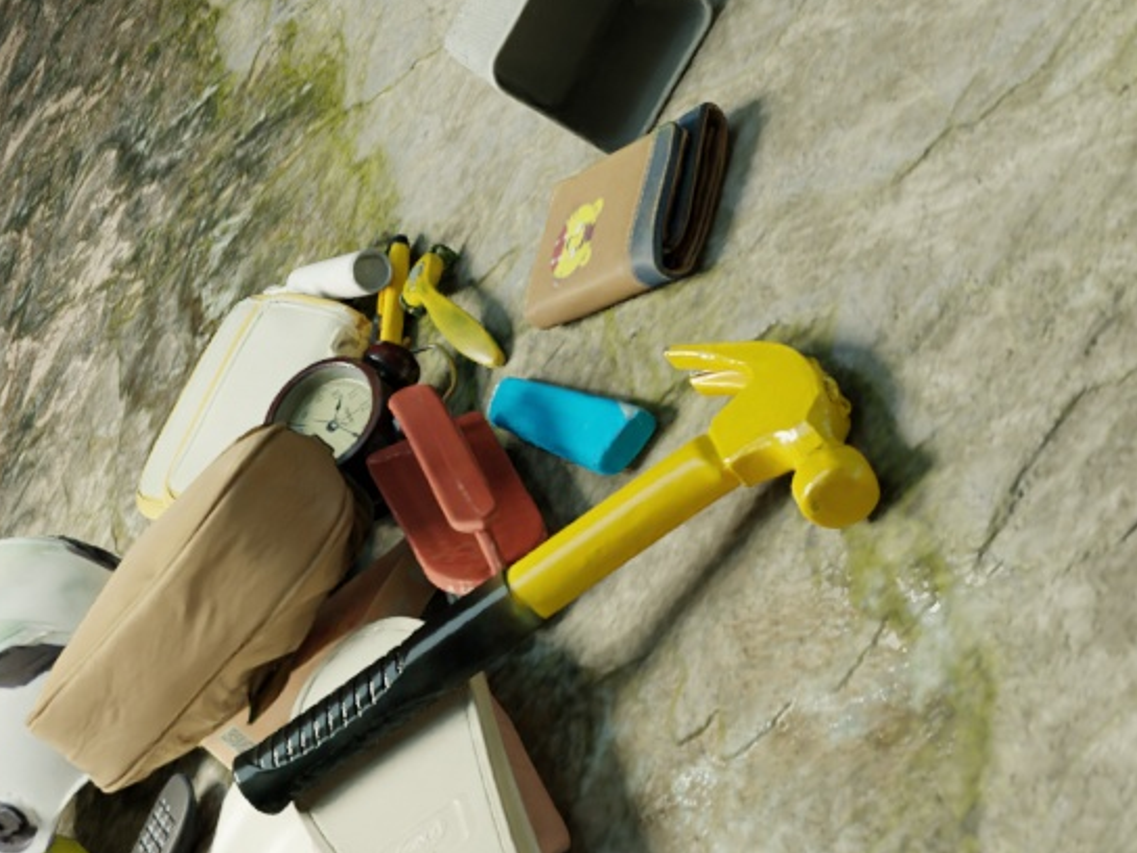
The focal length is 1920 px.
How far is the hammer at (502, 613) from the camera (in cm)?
78.8
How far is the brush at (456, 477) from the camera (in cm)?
89.5
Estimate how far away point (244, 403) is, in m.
1.116
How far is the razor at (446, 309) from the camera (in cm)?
104.8
